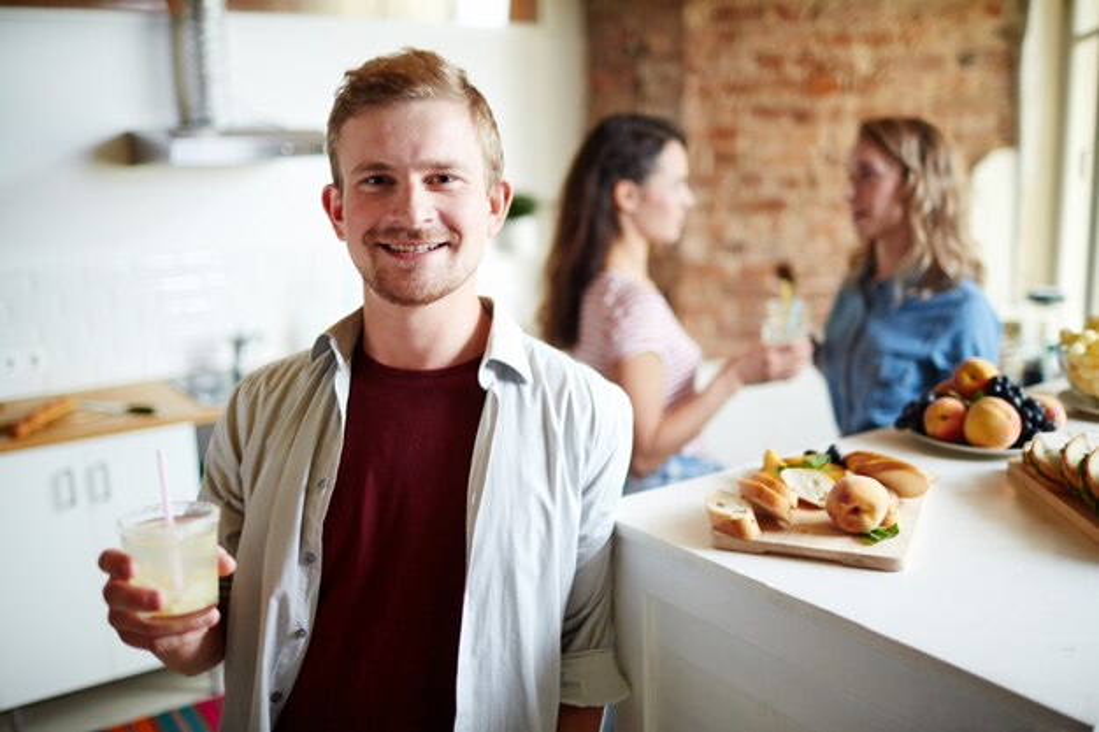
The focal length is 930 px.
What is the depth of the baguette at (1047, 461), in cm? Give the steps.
Endpoints: (1050, 433), (1050, 485)
Physical size ≈ 7.8 cm
Size in pixels = 485 - 433 = 52 px
Depth = focal length × physical size / size in pixels = 930 × 7.8 / 52 = 139.5 cm
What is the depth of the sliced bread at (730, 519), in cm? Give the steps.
Endpoints: (707, 516), (755, 516)
Physical size ≈ 6.2 cm
Size in pixels = 755 - 707 = 48 px
Depth = focal length × physical size / size in pixels = 930 × 6.2 / 48 = 120.1 cm
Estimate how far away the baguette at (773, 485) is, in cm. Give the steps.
Endpoints: (754, 471), (798, 505)
Physical size ≈ 7.4 cm
Size in pixels = √((798 - 754)² + (505 - 471)²) = 56 px
Depth = focal length × physical size / size in pixels = 930 × 7.4 / 56 = 122.9 cm
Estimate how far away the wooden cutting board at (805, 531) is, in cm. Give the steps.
Endpoints: (711, 545), (918, 526)
Physical size ≈ 26.1 cm
Size in pixels = √((918 - 711)² + (545 - 526)²) = 208 px
Depth = focal length × physical size / size in pixels = 930 × 26.1 / 208 = 116.7 cm
